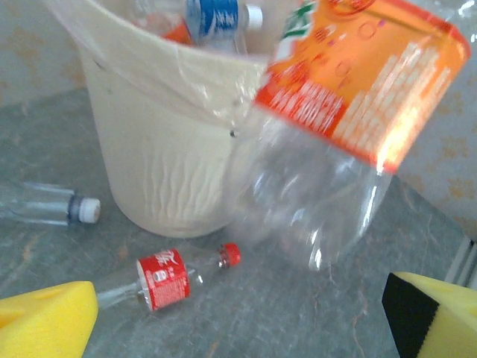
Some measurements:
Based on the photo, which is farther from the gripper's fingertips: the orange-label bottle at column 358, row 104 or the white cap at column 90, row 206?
the white cap
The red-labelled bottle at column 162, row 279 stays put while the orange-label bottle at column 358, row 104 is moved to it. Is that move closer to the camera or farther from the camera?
farther
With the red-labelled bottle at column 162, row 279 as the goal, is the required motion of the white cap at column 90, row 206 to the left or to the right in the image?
right
